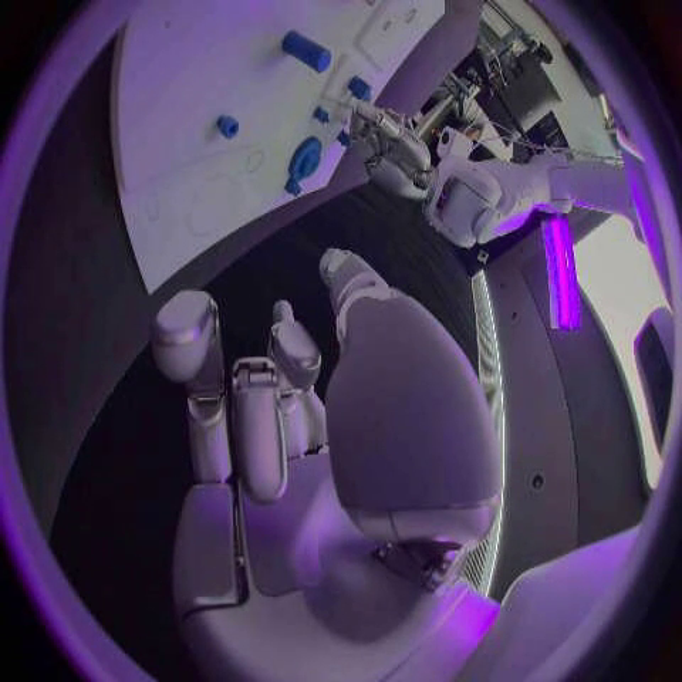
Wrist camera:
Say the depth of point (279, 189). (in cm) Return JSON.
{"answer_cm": 25.3}

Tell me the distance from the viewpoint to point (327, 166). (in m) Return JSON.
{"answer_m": 0.328}

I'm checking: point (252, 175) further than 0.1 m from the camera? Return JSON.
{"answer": true}

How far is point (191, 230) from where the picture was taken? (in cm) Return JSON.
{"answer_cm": 15.4}

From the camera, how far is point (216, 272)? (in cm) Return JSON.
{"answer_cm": 26.7}

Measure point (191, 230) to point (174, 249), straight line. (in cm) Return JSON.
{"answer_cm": 2.4}

